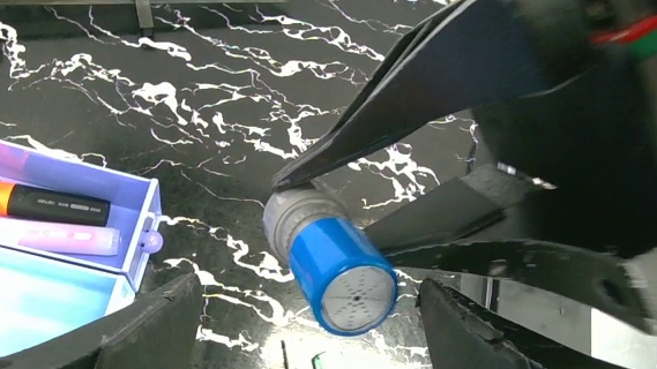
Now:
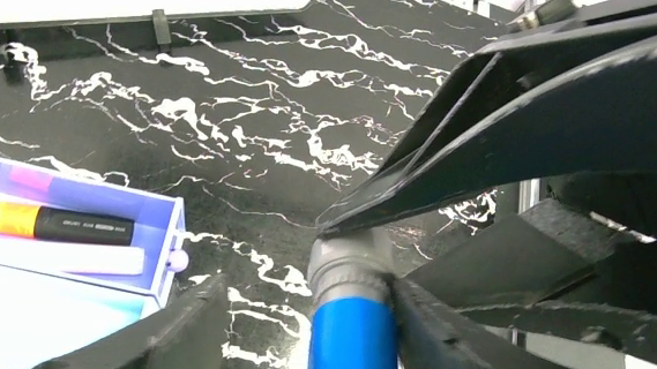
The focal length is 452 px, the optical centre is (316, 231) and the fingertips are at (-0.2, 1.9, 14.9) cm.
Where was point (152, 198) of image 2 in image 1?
[128, 179]
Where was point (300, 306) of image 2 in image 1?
[274, 292]
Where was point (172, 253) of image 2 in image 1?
[146, 234]
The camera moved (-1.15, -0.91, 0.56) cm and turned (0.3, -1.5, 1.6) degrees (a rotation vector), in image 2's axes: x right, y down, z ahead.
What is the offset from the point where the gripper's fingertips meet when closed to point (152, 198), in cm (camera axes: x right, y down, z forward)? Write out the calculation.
In image 1: (128, 179)
Lens distortion: small, but the point shifts too little to triangulate reliably
Estimated depth: about 34.1 cm
Right of the camera = (x - centre x) * depth / focal length = (152 - 316) * 34.1 / 452 = -12.4 cm
Down from the camera = (y - centre y) * depth / focal length = (198 - 231) * 34.1 / 452 = -2.5 cm
Offset = (right, down, depth) - fingertips = (-12.4, -2.5, 34.1) - (-0.2, 1.9, 14.9) = (-12.2, -4.4, 19.2) cm
Between the fingers? no
